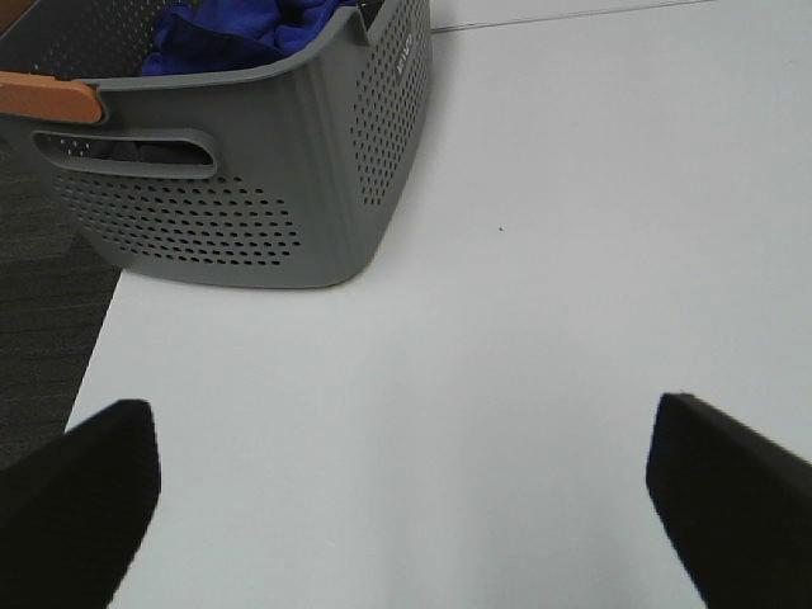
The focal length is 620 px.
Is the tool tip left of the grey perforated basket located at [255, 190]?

No

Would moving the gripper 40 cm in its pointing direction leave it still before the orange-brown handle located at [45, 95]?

No

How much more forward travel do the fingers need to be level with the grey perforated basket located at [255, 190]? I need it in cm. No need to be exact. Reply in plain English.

In the pointing direction, the distance still to close between the jaws and the grey perforated basket located at [255, 190] is 28 cm.

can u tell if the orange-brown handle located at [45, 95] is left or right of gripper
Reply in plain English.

The side of the gripper that the orange-brown handle located at [45, 95] is on is the left.

